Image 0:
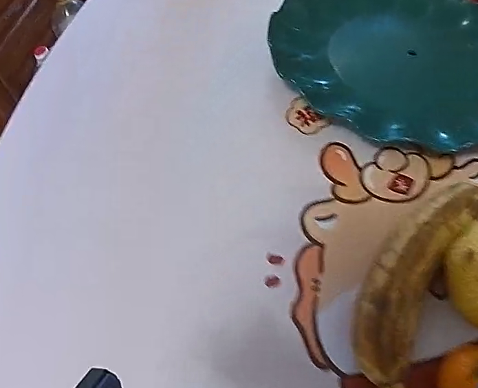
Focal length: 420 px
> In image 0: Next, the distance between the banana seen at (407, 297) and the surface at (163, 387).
5.9 in
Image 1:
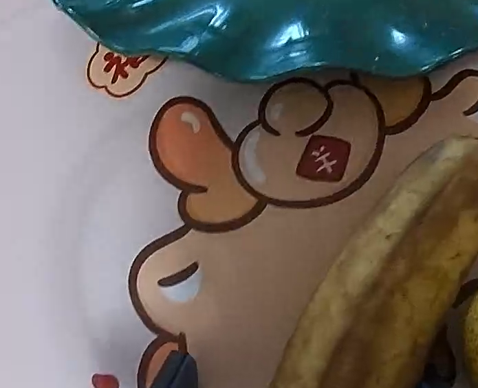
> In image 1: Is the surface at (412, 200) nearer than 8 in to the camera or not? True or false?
true
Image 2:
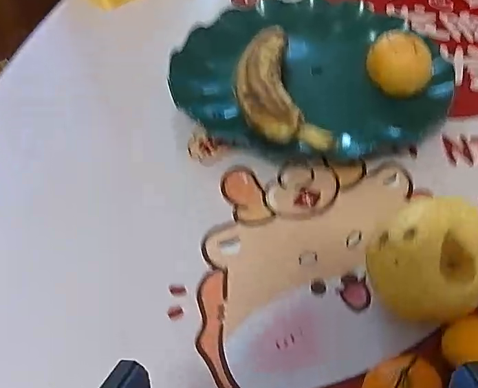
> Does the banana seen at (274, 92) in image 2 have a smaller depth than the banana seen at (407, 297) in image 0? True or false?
false
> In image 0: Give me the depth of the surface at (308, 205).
10.9 in
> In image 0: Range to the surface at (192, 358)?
9.2 in
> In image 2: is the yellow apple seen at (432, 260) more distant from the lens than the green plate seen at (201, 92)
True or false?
false
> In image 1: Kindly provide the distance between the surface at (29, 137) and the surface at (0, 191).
0.9 in
